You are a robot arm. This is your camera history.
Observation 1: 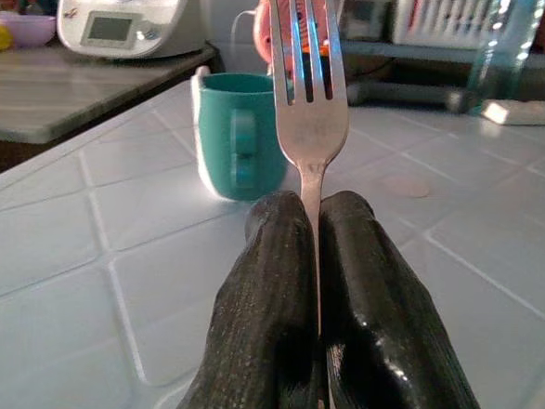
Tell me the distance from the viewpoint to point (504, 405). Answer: 16.8 centimetres
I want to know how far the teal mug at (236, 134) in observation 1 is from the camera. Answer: 25.6 centimetres
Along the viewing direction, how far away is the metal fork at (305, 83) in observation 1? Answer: 12.2 centimetres
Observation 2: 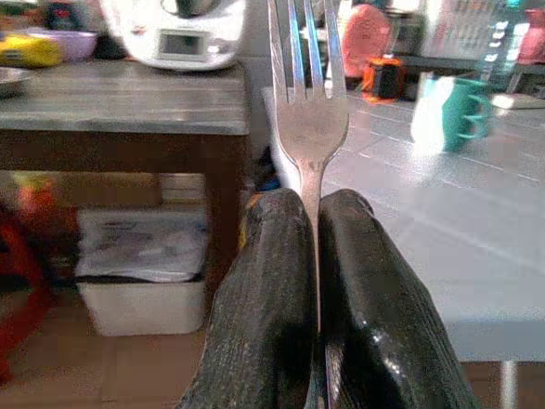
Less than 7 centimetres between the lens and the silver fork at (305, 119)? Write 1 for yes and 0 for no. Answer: 0
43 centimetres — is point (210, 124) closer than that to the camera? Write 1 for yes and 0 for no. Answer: 0
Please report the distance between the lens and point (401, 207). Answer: 34.0 centimetres
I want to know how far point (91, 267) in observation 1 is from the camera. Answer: 23.5 centimetres
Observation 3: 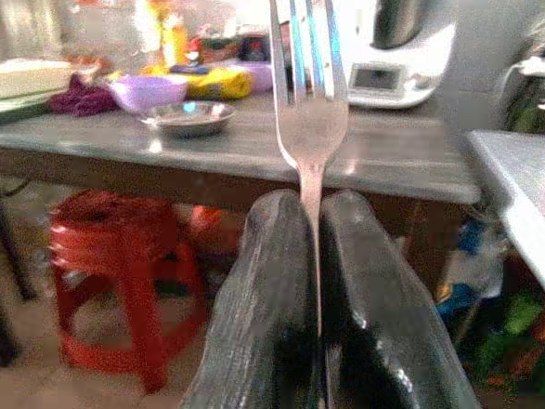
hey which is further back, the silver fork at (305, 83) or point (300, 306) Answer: the silver fork at (305, 83)
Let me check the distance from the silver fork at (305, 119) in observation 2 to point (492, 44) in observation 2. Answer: 95.0 centimetres
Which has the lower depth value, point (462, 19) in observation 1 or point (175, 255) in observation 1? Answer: point (175, 255) in observation 1
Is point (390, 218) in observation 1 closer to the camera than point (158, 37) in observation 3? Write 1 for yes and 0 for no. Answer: 1
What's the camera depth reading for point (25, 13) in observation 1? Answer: 100.2 centimetres
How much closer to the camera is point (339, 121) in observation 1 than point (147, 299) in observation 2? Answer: 88.9 centimetres
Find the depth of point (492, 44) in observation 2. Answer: 84.8 centimetres
